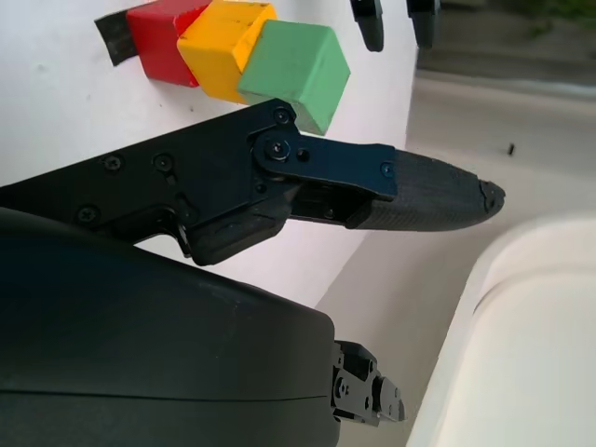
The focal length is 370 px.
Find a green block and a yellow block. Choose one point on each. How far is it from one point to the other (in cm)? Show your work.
Green block: pixel (296, 65), depth ≈ 21.3 cm
Yellow block: pixel (216, 46), depth ≈ 22.0 cm
Offset across the image ≈ 5.1 cm
Depth offset = 22.0 - 21.3 = 0.7 cm
Total distance = √(offset across the image² + depth offset²) = √(5.1² + 0.7²) = 5.1 cm
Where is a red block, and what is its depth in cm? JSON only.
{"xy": [158, 22], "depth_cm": 23.6}
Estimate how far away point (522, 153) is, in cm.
142.3
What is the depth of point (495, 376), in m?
0.83
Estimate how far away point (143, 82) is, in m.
0.28
